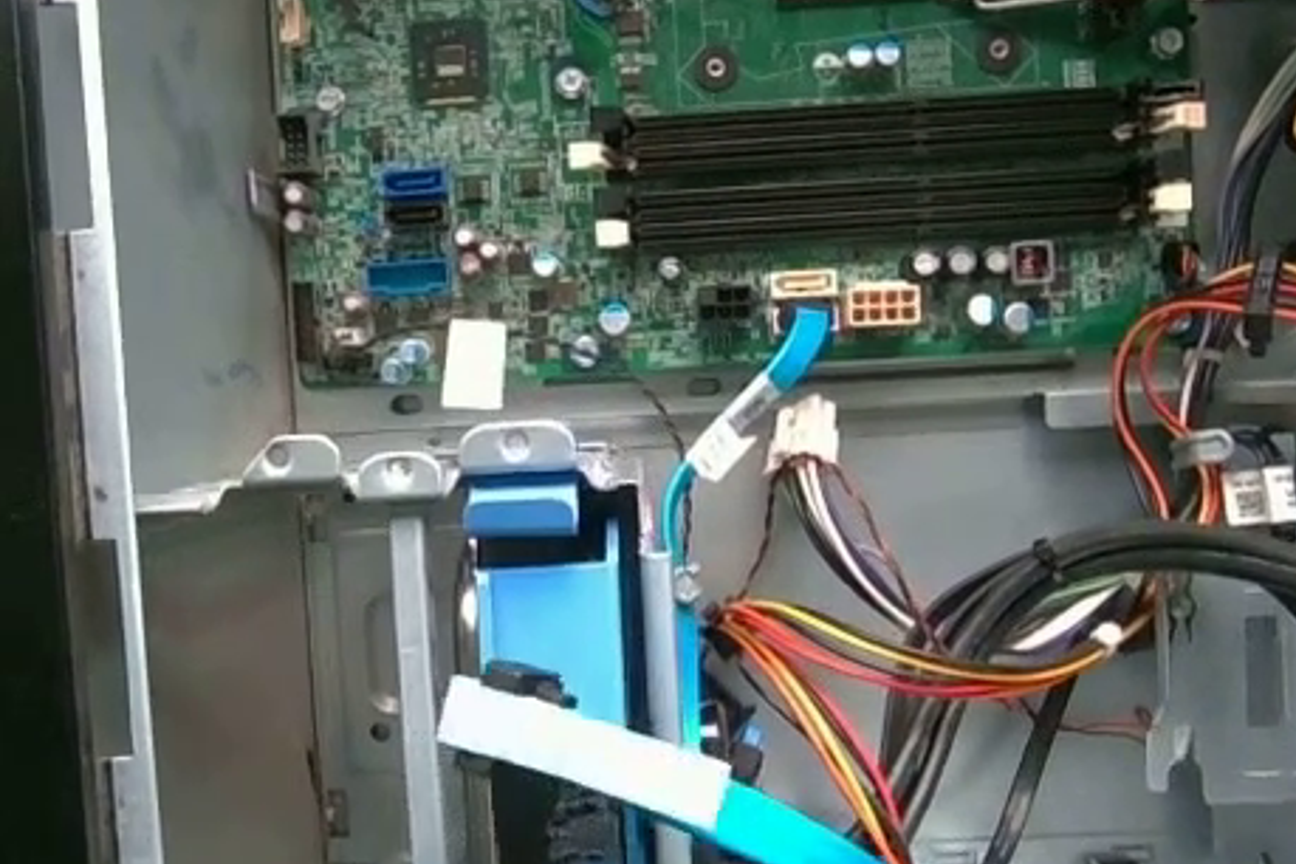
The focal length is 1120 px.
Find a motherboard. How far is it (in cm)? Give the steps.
Position in the image: (648, 74)
Opposite edges: (278, 79), (1187, 79)
Span in the image = 1187 - 278 = 909 px
True span ≈ 25.0 cm
Distance from the camera = focal length * true span / span in the image = 1120 * 25.0 / 909 = 30.8 cm
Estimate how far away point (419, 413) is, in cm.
32.3
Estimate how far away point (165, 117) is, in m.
0.243
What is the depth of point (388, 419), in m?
0.324
